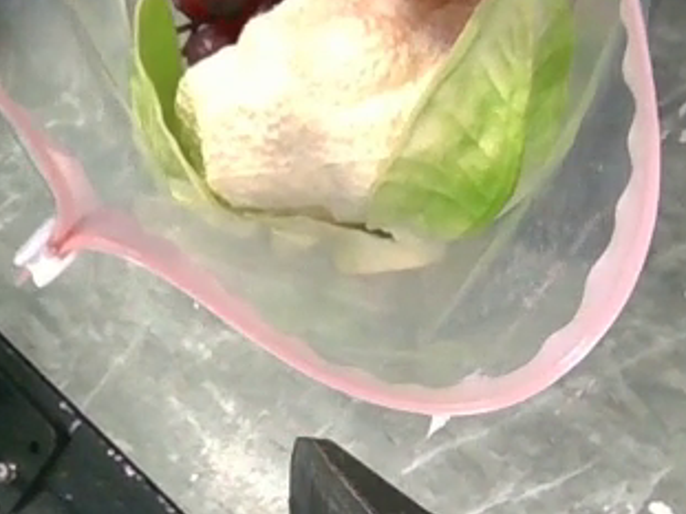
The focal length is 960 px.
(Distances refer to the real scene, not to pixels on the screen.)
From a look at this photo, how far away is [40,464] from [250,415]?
0.116 meters

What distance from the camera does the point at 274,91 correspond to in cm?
26.1

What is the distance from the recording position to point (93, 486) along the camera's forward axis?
45.9 cm

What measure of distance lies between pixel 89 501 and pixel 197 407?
7.6 cm

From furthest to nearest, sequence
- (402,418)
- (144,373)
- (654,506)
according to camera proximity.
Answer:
1. (144,373)
2. (402,418)
3. (654,506)

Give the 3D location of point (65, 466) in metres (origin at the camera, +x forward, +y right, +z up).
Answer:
(0.466, -0.141, -0.107)

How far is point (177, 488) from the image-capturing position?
0.447 meters

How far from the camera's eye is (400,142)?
248mm

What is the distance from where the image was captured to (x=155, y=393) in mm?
459

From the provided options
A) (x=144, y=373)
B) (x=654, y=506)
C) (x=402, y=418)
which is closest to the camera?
(x=654, y=506)

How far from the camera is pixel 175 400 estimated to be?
45.5cm

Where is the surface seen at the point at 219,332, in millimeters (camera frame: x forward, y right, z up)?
(454, -60, -36)

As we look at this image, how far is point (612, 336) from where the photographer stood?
400mm

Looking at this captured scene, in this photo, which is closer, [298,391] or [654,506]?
[654,506]

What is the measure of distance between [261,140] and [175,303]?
214 millimetres

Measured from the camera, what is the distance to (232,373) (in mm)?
447

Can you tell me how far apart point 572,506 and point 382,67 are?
0.715 feet

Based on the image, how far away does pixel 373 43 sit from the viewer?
0.251 metres

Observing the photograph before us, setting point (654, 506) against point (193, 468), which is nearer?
point (654, 506)

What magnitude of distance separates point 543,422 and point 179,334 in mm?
170

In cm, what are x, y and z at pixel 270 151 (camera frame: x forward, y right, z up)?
(26.6, -2.1, 2.9)
